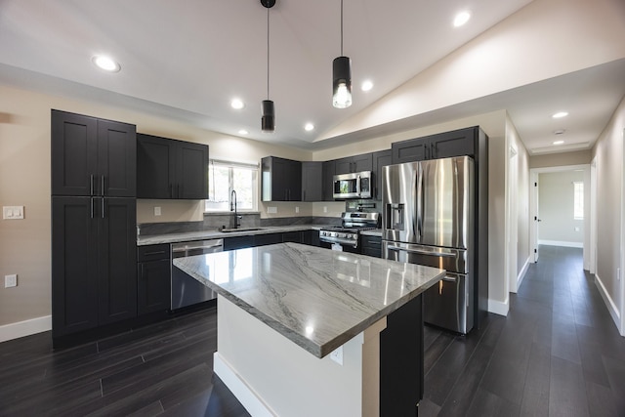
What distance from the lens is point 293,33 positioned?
91.5 inches

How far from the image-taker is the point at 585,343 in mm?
2389

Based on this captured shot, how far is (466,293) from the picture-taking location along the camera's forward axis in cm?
255

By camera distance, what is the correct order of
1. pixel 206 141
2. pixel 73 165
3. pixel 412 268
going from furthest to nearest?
pixel 206 141 → pixel 73 165 → pixel 412 268

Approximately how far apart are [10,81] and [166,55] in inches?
61.9

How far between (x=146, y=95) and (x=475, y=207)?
378 cm

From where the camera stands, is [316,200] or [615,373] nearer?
[615,373]

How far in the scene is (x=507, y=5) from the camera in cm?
224

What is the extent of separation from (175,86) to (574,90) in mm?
3997

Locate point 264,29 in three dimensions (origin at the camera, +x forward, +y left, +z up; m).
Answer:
(2.24, 0.43, 1.59)

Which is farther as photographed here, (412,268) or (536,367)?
(536,367)

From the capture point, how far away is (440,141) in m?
2.88

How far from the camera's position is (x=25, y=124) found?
255 centimetres

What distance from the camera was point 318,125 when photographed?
4039 mm

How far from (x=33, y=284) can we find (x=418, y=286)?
12.2 feet

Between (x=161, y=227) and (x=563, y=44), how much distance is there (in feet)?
15.3

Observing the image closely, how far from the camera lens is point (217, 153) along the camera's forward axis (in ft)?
13.1

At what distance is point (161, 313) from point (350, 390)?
2.76 m

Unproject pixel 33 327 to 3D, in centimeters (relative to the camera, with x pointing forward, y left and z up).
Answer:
(259, 288, -123)

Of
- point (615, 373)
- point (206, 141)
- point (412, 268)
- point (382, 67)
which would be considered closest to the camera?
point (412, 268)

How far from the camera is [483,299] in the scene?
2.89 metres

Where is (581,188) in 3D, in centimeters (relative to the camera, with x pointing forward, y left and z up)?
(741, -793, 58)

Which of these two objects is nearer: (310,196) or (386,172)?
(386,172)
